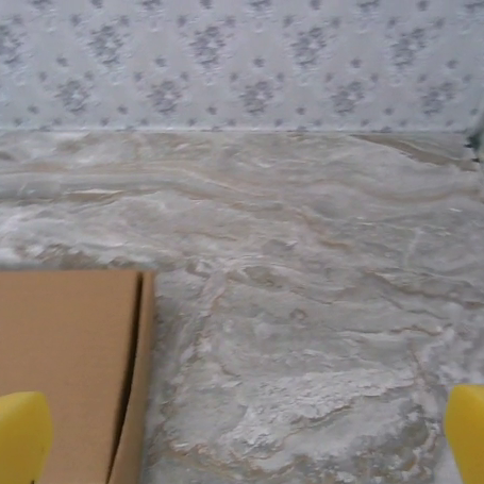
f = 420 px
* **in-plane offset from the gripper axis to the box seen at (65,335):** Left 12.7 cm, down 10.9 cm
